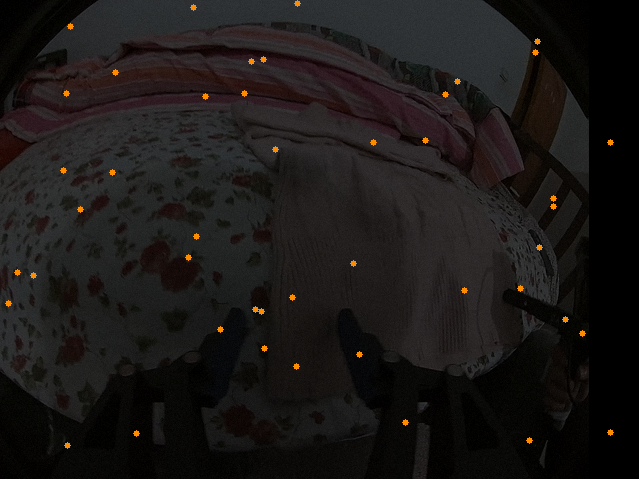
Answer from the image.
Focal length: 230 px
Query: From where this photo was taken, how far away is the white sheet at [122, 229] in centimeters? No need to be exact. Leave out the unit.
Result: 12
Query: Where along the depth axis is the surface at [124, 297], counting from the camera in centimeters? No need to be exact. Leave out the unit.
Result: 11
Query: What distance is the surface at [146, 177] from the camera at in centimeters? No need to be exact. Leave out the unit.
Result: 16
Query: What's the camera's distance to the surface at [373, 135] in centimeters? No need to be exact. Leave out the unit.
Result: 41
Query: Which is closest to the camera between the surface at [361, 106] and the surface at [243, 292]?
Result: surface at [243, 292]
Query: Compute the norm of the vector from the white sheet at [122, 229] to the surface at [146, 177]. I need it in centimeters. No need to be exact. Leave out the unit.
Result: 6
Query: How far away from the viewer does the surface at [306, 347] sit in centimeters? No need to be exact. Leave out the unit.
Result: 12
